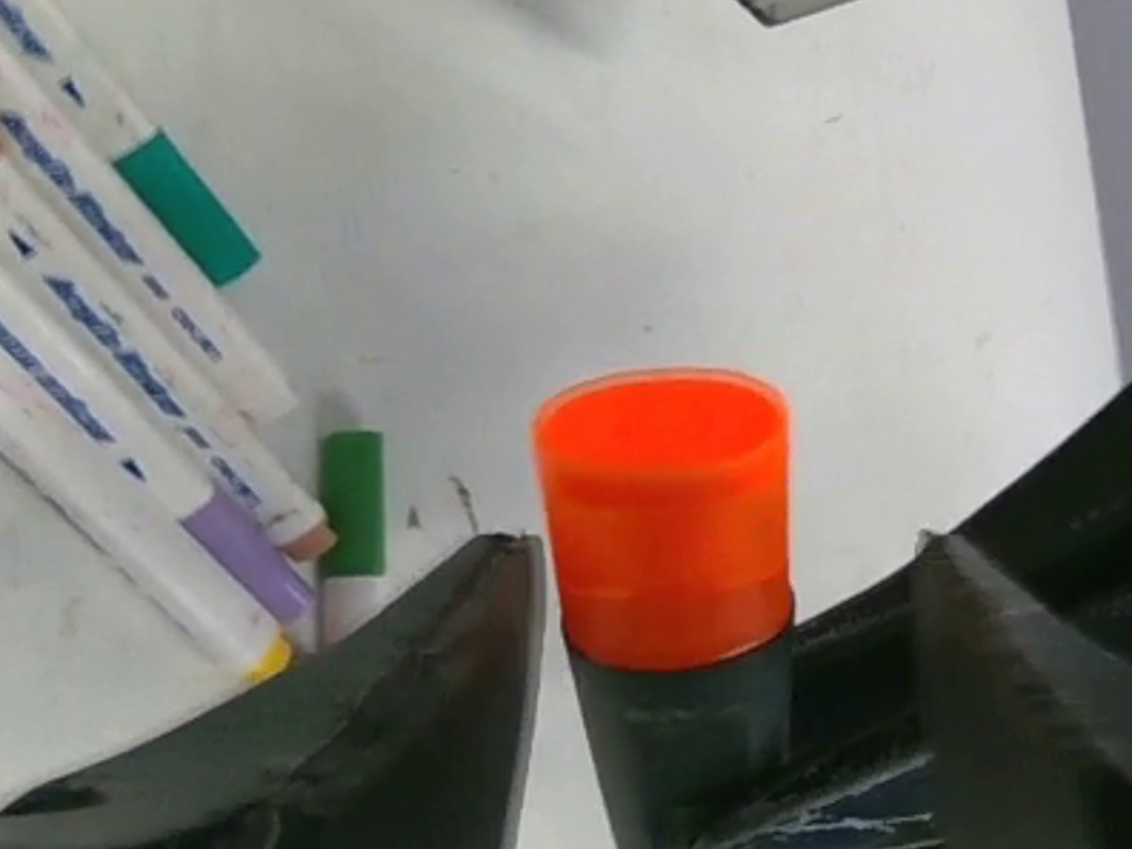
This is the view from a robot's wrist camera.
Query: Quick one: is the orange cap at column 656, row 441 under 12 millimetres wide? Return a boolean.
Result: false
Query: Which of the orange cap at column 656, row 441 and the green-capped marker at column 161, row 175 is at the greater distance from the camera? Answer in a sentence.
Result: The green-capped marker lies farther out.
